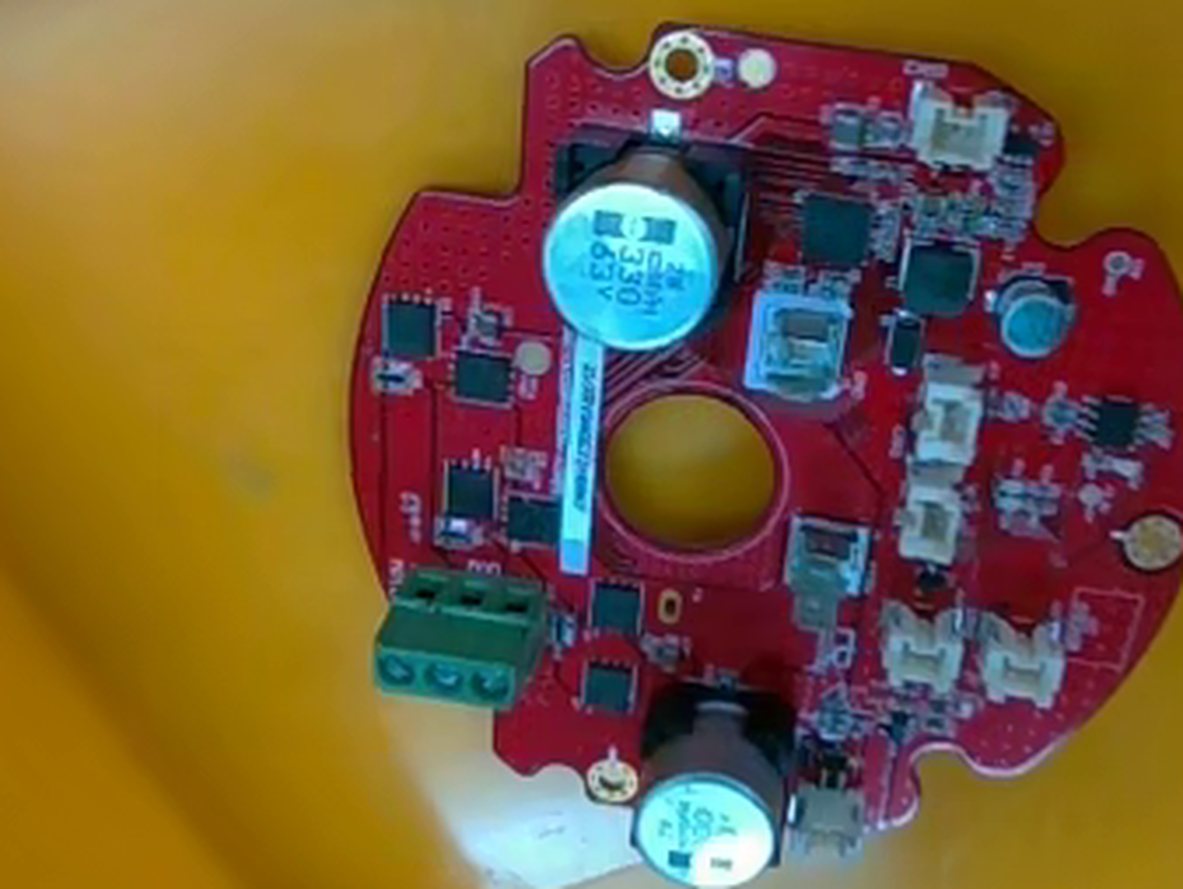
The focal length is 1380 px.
breadth of the green block	16 mm.
the red circuit board camera depth	143 mm.
the green block range from camera	145 mm.
